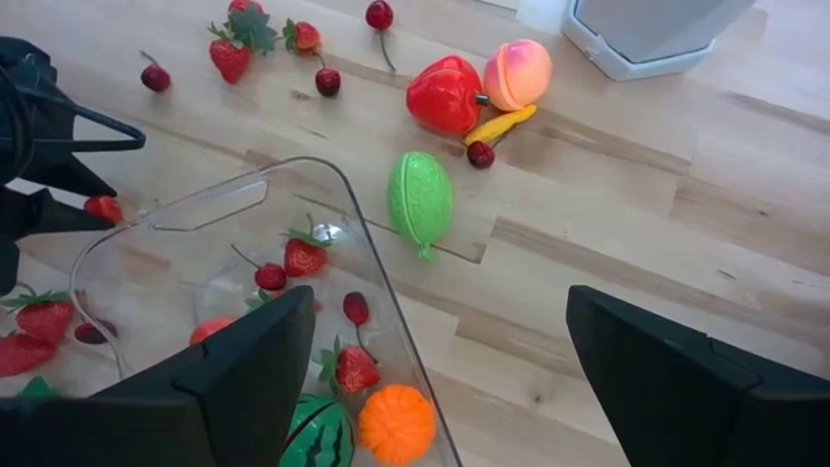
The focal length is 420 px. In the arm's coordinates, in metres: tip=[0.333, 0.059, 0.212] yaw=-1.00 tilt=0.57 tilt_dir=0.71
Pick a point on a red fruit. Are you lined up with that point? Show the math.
Red fruit: pixel (27, 352)
Going straight down, the gripper lands at: (451, 311)
Gap right in the image ≈ -0.324 m
Gap up in the image ≈ -0.033 m
Image right, in the arm's axes = (cos(yaw), sin(yaw)) = (cos(-1.00), sin(-1.00)) = (0.540, -0.841)
Image up, in the arm's axes = (-sin(yaw), cos(yaw)) = (0.841, 0.540)
Move = gap right × image right + gap up × image up = -0.324 × (0.540, -0.841) + (-0.033) × (0.841, 0.540) = (-0.203, 0.255) m
Target = tip + move = (0.333, 0.059) + (-0.203, 0.255) = (0.130, 0.314) m
Length of the move = √((-0.203)² + 0.255²) = 0.326 m
Lined up (within 0.02 m)? 0.326 ≥ 0.02, so no
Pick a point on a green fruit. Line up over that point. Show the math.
Green fruit: pixel (419, 190)
Going straight down, the gripper lands at: (451, 311)
Gap right in the image ≈ -0.021 m
Gap up in the image ≈ 0.085 m
Image right, in the arm's axes = (cos(yaw), sin(yaw)) = (cos(-1.00), sin(-1.00)) = (0.540, -0.841)
Image up, in the arm's axes = (-sin(yaw), cos(yaw)) = (0.841, 0.540)
Move = gap right × image right + gap up × image up = -0.021 × (0.540, -0.841) + 0.085 × (0.841, 0.540) = (0.060, 0.064) m
Target = tip + move = (0.333, 0.059) + (0.060, 0.064) = (0.393, 0.123) m
Length of the move = √(0.060² + 0.064²) = 0.088 m
Lined up to begin with (within 0.02 m)? 0.088 ≥ 0.02, so no
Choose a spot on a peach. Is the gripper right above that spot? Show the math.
Peach: pixel (520, 65)
Going straight down, the gripper lands at: (451, 311)
Gap right in the image ≈ 0.056 m
Gap up in the image ≈ 0.187 m
Image right, in the arm's axes = (cos(yaw), sin(yaw)) = (cos(-1.00), sin(-1.00)) = (0.540, -0.841)
Image up, in the arm's axes = (-sin(yaw), cos(yaw)) = (0.841, 0.540)
Move = gap right × image right + gap up × image up = 0.056 × (0.540, -0.841) + 0.187 × (0.841, 0.540) = (0.188, 0.054) m
Target = tip + move = (0.333, 0.059) + (0.188, 0.054) = (0.521, 0.113) m
Length of the move = √(0.188² + 0.054²) = 0.196 m
Lined up (within 0.02 m)? 0.196 ≥ 0.02, so no
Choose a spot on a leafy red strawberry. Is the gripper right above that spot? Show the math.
Leafy red strawberry: pixel (44, 315)
Going straight down, the gripper lands at: (451, 311)
Gap right in the image ≈ -0.313 m
Gap up in the image ≈ -0.006 m
Image right, in the arm's axes = (cos(yaw), sin(yaw)) = (cos(-1.00), sin(-1.00)) = (0.540, -0.841)
Image up, in the arm's axes = (-sin(yaw), cos(yaw)) = (0.841, 0.540)
Move = gap right × image right + gap up × image up = -0.313 × (0.540, -0.841) + (-0.006) × (0.841, 0.540) = (-0.174, 0.260) m
Target = tip + move = (0.333, 0.059) + (-0.174, 0.260) = (0.159, 0.319) m
Length of the move = √((-0.174)² + 0.260²) = 0.313 m
Lined up (within 0.02 m)? 0.313 ≥ 0.02, so no
